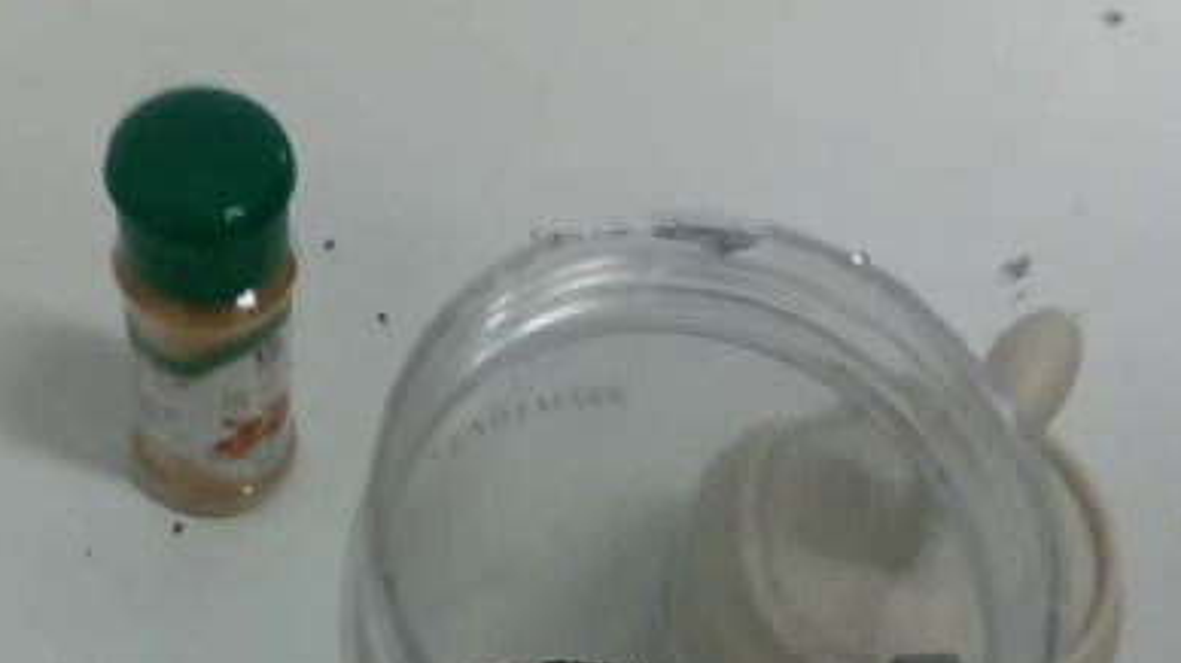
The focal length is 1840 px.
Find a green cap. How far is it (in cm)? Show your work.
Location: (196, 162)
Opposite edges: (199, 89), (199, 302)
Size in the image = 302 - 89 = 213 px
True size ≈ 4.0 cm
Distance = focal length * true size / size in the image = 1840 * 4.0 / 213 = 34.6 cm
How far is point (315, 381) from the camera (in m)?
0.446
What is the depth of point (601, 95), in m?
0.496
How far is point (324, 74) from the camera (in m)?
0.495
